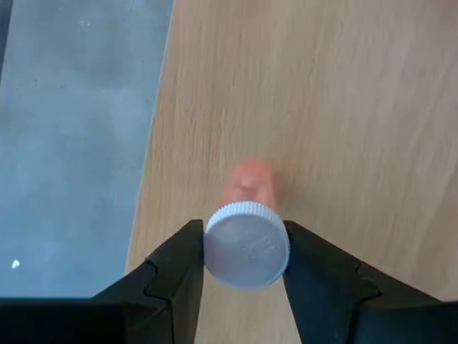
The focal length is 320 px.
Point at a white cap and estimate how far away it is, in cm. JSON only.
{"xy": [246, 236], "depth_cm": 9.0}
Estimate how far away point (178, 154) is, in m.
0.16
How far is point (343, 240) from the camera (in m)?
0.14
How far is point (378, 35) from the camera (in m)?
0.14
